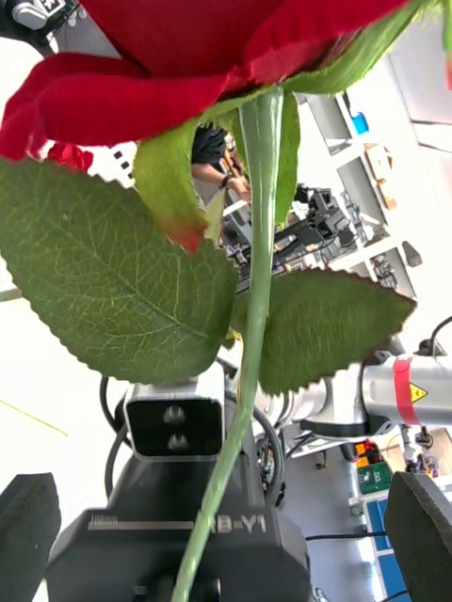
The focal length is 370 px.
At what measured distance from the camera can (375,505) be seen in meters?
3.98

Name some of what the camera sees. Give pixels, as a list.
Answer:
- bloom (188, 47)

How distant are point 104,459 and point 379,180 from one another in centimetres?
475.3

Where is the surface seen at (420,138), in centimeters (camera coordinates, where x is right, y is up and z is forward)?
(241.6, 200.5, 449.8)

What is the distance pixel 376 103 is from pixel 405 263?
6.516 feet

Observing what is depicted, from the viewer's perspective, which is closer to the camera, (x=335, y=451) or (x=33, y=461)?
(x=33, y=461)

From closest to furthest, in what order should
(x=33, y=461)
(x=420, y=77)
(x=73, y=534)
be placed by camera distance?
(x=73, y=534) → (x=33, y=461) → (x=420, y=77)

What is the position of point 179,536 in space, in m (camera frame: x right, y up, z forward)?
(-0.018, -0.095, 0.147)

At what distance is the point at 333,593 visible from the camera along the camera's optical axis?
9.162 feet

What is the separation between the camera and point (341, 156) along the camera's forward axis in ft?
14.60

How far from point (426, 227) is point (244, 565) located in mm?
5140

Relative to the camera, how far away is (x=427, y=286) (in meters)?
4.47

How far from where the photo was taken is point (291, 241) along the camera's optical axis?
109.1 cm

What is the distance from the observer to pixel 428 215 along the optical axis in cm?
452.3

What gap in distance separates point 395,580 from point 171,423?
14.343 feet

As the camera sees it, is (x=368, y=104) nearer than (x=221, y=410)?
No

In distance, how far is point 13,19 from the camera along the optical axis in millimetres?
1761

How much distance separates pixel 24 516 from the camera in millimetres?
81
